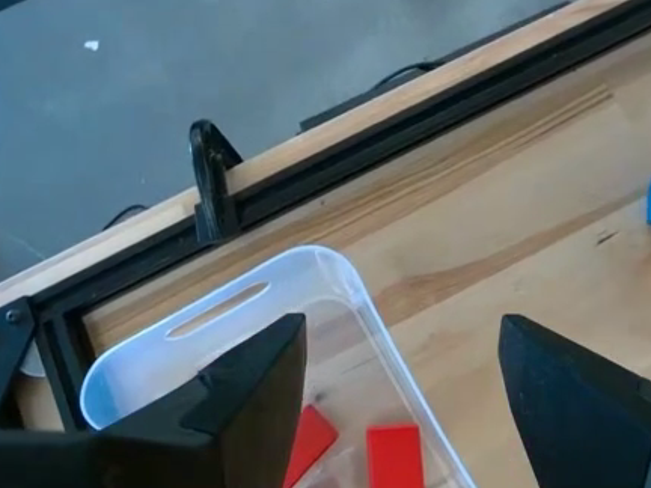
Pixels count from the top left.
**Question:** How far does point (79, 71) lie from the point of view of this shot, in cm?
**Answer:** 146.3 cm

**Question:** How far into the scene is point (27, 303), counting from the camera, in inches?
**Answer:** 12.0 in

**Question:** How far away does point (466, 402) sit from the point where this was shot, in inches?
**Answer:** 10.9 in

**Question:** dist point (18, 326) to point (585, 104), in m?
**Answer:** 0.380 m

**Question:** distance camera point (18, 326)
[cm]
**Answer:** 30.2 cm

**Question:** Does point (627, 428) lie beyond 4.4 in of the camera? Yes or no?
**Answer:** no

